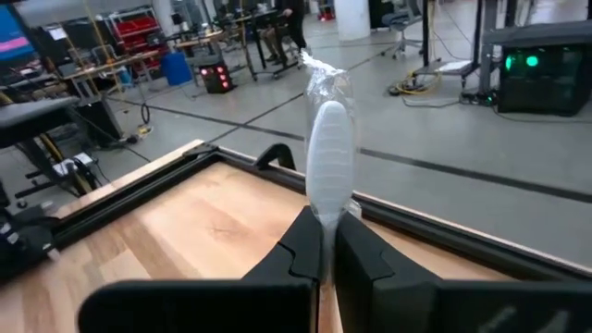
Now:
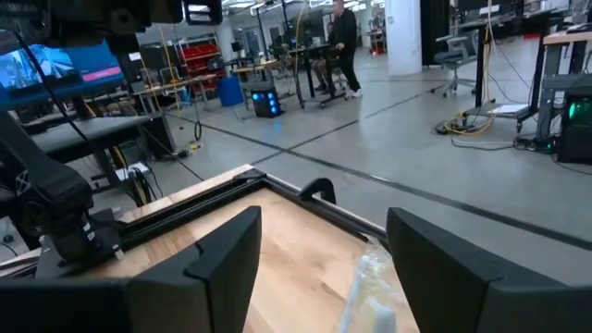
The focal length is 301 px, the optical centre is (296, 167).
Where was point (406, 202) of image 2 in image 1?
[364, 163]
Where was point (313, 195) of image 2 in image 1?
[269, 163]
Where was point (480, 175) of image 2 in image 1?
[432, 131]
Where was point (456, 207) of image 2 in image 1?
[410, 164]
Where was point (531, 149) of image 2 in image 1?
[475, 103]
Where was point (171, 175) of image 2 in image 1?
[119, 163]
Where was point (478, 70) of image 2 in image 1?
[424, 30]
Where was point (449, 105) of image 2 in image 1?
[399, 67]
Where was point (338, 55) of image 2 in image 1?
[286, 22]
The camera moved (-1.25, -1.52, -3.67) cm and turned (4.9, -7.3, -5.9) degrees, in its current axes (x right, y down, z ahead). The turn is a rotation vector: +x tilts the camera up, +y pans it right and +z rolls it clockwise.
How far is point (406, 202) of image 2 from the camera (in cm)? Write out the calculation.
Match in image 1: (364, 163)
Lens distortion: small
With the camera's turn undone = (364, 163) rotated by (-4.9, 7.3, 5.9) degrees = (405, 198)
Shift in y = 198 − 202 = -4 px, too small to triangulate
Estimated depth ≈ 214.6 cm
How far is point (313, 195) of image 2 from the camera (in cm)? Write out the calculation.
Match in image 1: (269, 163)
Lens distortion: small
With the camera's turn undone = (269, 163) rotated by (-4.9, 7.3, 5.9) degrees = (307, 188)
Shift in y = 188 − 195 = -7 px, too small to triangulate
Estimated depth ≈ 57.5 cm
